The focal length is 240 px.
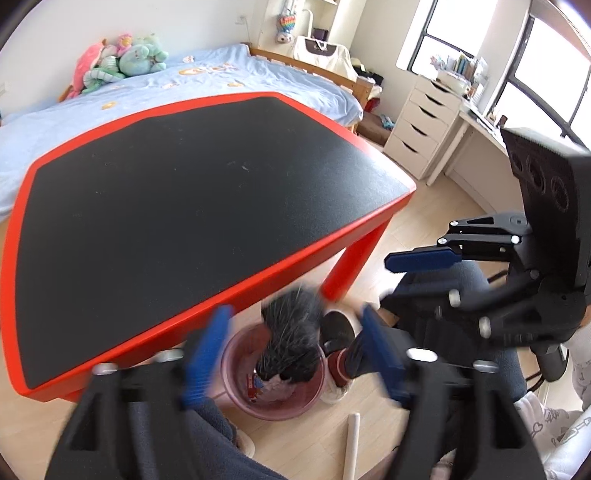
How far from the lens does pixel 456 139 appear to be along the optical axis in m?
1.15

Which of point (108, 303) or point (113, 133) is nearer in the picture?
point (108, 303)

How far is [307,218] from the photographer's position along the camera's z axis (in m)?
0.29

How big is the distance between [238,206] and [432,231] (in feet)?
3.89

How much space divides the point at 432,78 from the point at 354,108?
865mm

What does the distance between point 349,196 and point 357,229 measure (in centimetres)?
5.9

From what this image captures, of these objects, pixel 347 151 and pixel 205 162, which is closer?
pixel 205 162

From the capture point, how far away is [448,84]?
40.23 inches

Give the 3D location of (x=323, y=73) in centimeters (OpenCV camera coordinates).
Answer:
(14.3, -85.3, 99.1)

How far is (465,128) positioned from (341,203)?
1.38 metres

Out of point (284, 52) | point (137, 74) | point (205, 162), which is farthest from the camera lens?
point (284, 52)

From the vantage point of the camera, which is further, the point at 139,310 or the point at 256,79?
the point at 256,79

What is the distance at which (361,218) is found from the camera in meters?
0.32

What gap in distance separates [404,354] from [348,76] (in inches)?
74.54

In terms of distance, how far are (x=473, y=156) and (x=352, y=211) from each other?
1.90 m

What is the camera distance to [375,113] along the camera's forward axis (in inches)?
78.64

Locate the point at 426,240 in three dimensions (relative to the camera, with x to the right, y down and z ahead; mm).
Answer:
(666, -2, 1078)

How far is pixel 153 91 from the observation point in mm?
689

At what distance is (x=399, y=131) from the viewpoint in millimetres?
1392

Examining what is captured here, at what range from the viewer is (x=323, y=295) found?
2.499 ft

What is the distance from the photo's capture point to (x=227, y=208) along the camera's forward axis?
0.28 metres

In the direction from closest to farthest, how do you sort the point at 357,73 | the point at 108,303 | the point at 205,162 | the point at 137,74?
the point at 108,303, the point at 205,162, the point at 137,74, the point at 357,73

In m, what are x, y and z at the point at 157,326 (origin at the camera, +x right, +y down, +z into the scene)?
(-0.122, 0.076, 0.174)
